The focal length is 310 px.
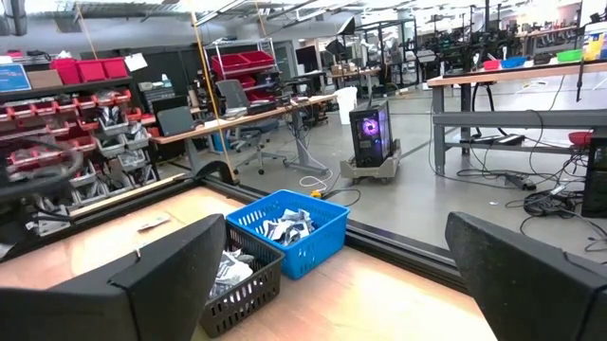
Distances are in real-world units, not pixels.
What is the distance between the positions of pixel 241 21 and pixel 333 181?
108.61 inches

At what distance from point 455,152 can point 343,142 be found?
48.48 inches

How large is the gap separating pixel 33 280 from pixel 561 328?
0.664m

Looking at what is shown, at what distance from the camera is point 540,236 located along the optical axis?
5.007 feet

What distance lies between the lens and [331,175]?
2.726 meters

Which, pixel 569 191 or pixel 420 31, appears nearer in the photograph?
pixel 569 191

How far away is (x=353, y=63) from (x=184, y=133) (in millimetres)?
2743

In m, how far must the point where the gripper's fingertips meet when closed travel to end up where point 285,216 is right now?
0.361

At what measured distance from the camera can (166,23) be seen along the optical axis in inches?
156.86

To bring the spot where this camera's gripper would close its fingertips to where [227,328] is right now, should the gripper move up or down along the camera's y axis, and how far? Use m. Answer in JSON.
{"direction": "down", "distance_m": 0.145}

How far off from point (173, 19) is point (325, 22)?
202.4 cm

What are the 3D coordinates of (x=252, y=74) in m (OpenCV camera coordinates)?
(-0.588, -1.103, 3.467)

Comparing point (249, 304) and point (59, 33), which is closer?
point (249, 304)

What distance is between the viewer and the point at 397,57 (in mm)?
4063

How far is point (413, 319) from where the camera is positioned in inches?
11.77

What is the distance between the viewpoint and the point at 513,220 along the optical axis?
66.57 inches

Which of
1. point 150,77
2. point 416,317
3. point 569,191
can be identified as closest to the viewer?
point 416,317

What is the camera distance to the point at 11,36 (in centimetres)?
329.6

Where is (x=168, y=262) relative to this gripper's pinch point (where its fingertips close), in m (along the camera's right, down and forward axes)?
(-0.042, 0.003, -0.038)

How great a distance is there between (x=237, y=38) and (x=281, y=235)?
13.829 feet

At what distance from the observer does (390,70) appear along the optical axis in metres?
4.176

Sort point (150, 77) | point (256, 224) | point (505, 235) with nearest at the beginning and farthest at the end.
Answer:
point (505, 235) → point (256, 224) → point (150, 77)

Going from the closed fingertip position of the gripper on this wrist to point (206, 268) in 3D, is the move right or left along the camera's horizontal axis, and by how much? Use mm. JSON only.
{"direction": "left", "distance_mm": 40}

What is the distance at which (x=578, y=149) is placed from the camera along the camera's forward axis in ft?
6.130

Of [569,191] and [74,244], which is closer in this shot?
[74,244]

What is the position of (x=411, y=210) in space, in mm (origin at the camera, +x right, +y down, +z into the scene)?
(676, 248, 1952)

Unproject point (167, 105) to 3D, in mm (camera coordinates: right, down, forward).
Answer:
(-950, -458, 2115)
